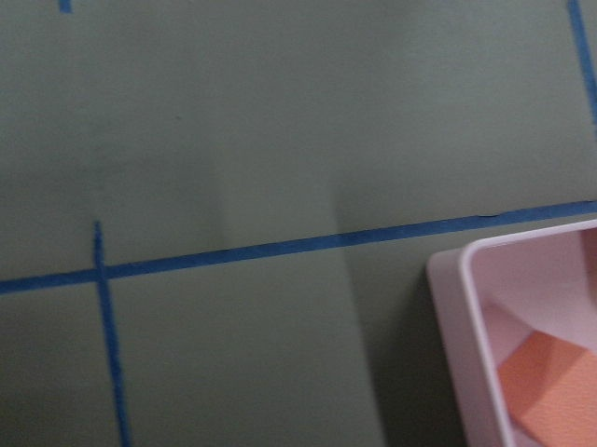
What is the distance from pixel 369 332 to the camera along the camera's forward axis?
329mm

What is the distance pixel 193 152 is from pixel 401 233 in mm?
173

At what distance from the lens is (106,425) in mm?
328

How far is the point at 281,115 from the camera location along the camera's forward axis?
1.110ft

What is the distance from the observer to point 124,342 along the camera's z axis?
0.331 meters

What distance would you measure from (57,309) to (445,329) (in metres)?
0.292

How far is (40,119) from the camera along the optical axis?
33.9 cm

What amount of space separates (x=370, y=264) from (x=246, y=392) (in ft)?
0.444

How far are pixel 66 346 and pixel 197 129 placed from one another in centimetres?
19.5

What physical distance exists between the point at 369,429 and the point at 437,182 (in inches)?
7.68

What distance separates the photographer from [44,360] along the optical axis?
1.088ft

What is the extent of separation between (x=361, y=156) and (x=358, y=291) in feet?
0.340

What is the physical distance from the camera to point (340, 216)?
1.096 feet

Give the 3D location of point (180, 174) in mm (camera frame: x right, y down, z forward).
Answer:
(-92, -40, 336)

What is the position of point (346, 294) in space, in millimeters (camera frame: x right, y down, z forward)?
(36, 52, 331)

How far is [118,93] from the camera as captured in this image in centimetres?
33.9

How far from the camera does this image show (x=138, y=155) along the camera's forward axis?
0.337 metres

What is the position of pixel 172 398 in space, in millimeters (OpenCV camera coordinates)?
(-96, 131, 329)
